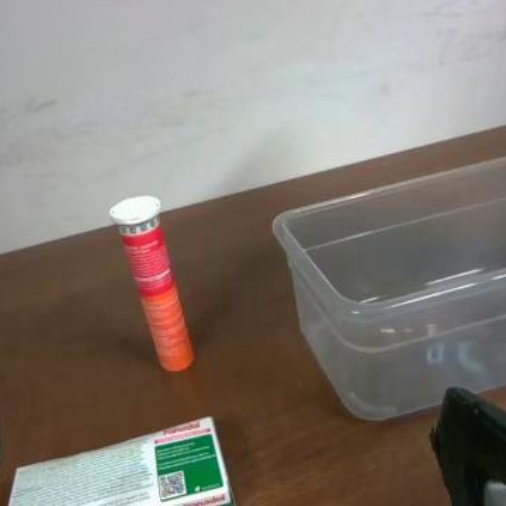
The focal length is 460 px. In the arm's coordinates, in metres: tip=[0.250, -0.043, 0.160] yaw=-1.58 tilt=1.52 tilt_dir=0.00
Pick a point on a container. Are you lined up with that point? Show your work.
Container: pixel (413, 267)
Spot straight below the gripper: below the image
Offset right in the image ≈ 0.143 m
Offset up in the image ≈ 0.264 m
Image right, in the arm's axes = (cos(yaw), sin(yaw)) = (cos(-1.58), sin(-1.58)) = (-0.009, -1.000)
Image up, in the arm's axes = (-sin(yaw), cos(yaw)) = (1.000, -0.009)
Move = offset right × image right + offset up × image up = 0.143 × (-0.009, -1.000) + 0.264 × (1.000, -0.009) = (0.263, -0.145) m
Target = tip + move = (0.250, -0.043) + (0.263, -0.145) = (0.513, -0.188) m
Length of the move = √(0.263² + (-0.145)²) = 0.300 m
Lined up (within 0.02 m)? 0.300 ≥ 0.02, so no
